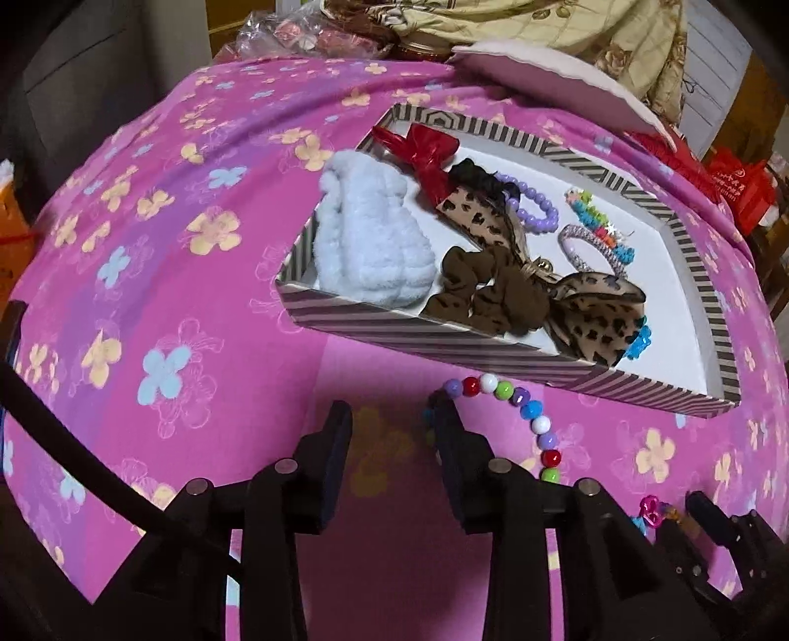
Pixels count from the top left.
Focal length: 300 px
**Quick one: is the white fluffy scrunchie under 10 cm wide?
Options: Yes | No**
Yes

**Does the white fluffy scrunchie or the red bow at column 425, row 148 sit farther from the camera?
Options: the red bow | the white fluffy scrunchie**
the red bow

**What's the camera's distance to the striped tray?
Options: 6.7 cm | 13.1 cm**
13.1 cm

